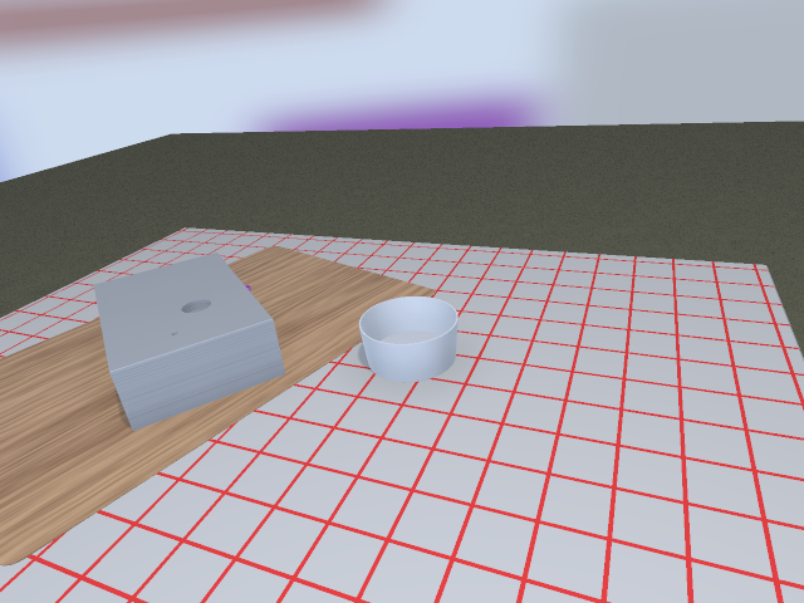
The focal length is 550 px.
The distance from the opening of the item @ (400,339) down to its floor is 0.034 metres.
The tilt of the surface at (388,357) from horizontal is 85 deg.
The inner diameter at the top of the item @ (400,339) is 0.082 metres.
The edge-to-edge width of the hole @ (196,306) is 0.025 metres.
